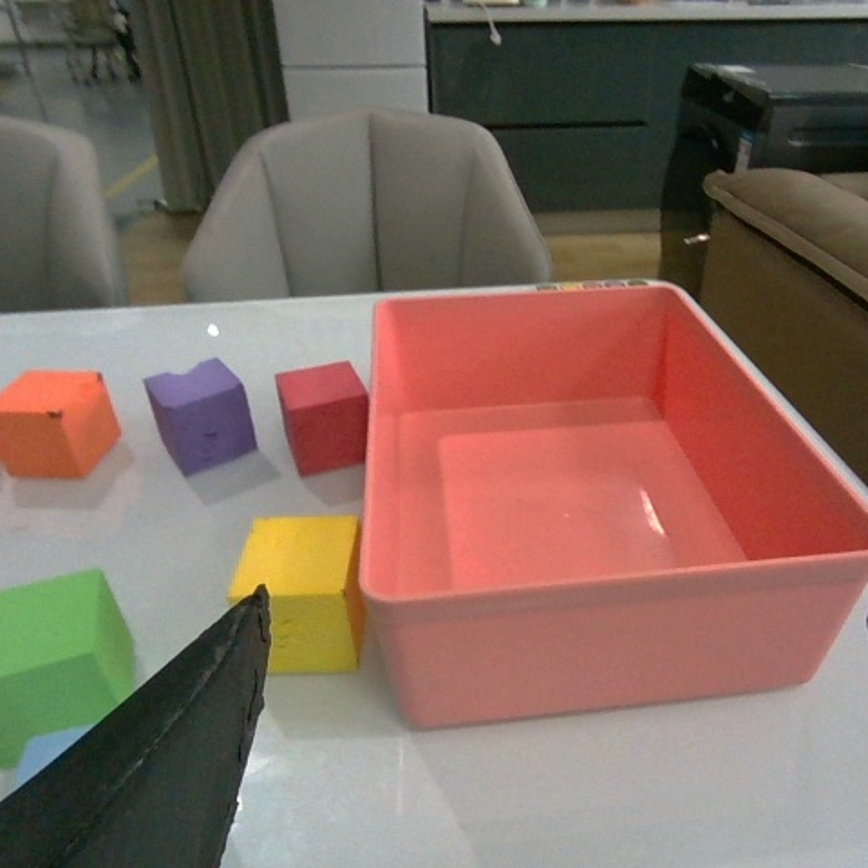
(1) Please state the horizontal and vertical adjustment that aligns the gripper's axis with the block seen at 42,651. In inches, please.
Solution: Move the gripper 8.3 inches left and 7.1 inches down.
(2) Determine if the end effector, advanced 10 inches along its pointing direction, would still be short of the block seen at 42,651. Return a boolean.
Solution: False
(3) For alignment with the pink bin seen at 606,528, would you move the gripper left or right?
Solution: Right.
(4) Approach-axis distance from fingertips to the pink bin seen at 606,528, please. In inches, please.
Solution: Something like 12.9 inches.
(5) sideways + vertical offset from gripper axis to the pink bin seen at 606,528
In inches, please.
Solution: The sideways and vertical offset from the gripper's axis to the pink bin seen at 606,528 is 3.1 inches right and 9.1 inches down.
